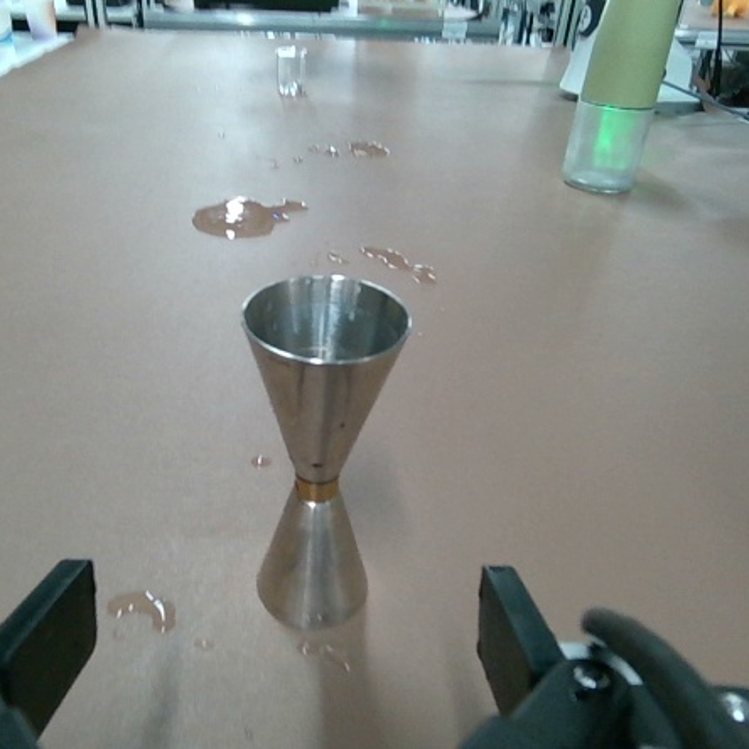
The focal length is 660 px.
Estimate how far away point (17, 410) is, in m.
0.332
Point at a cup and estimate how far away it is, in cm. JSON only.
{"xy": [287, 56], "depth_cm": 113.2}
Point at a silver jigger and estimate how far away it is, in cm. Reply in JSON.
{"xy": [326, 334], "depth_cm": 20.5}
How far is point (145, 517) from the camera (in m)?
0.276
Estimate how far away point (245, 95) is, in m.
1.013
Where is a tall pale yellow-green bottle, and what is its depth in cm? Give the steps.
Pixel: (633, 39)
Edge pixels: (591, 53), (663, 71)
Size in pixels = √((663 − 591)² + (71 − 53)²) = 74 px
Actual size ≈ 6.8 cm
Distance from the camera = focal length × actual size ÷ size in pixels = 660 × 6.8 ÷ 74 = 60.6 cm
